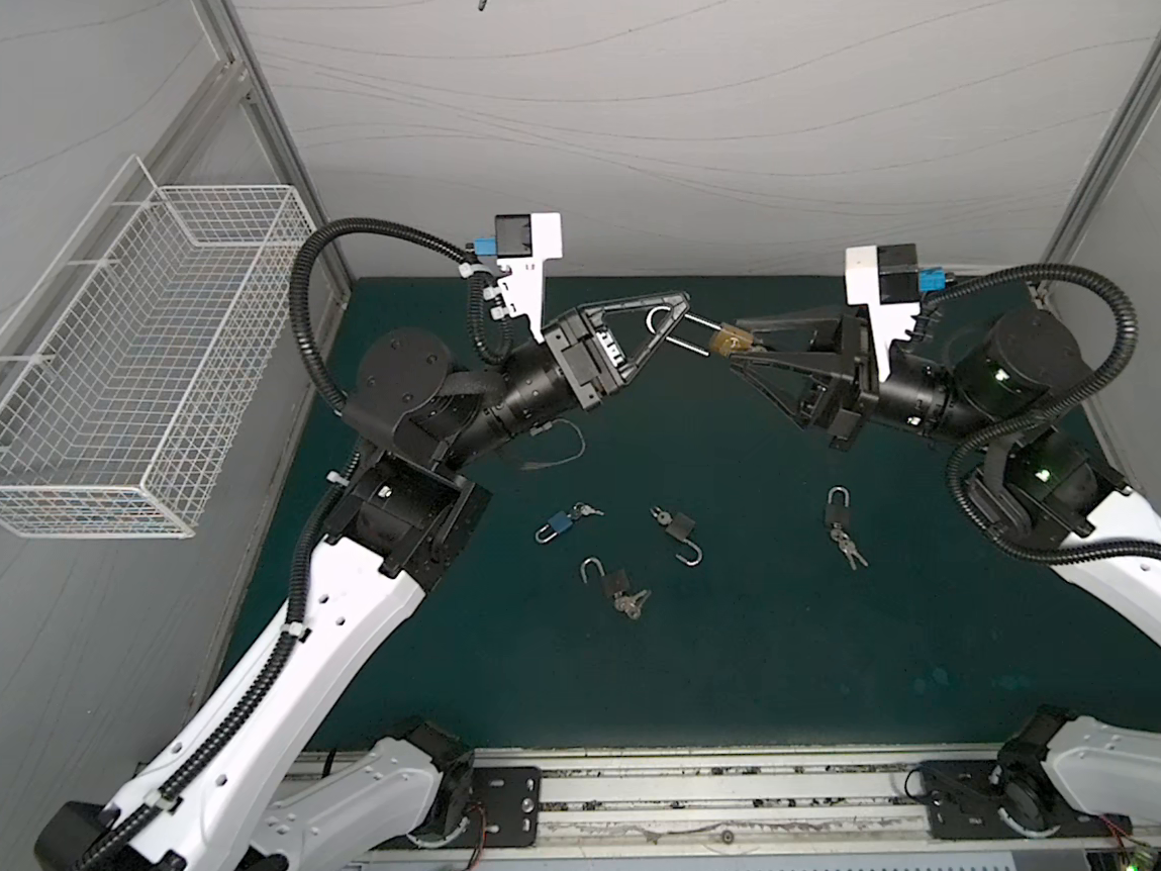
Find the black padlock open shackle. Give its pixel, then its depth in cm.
(681, 525), 95.1 cm
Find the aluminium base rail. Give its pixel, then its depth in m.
(485, 801), 0.748 m
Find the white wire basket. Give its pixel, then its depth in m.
(122, 385), 0.704 m
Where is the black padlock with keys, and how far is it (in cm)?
(617, 583), 90.3 cm
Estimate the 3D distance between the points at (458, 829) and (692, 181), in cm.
86.5
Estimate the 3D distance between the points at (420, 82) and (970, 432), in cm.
84.0
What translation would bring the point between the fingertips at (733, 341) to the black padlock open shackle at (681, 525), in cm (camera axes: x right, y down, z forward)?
-3.2, 23.4, 39.6
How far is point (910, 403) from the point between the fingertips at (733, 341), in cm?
13.5
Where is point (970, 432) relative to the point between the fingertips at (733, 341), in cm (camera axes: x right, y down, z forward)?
16.8, 6.6, -2.4
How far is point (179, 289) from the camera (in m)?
0.780
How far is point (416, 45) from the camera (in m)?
0.948
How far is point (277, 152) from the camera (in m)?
1.040
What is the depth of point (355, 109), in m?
1.020
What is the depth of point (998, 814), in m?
0.744
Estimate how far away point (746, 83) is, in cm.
100.4
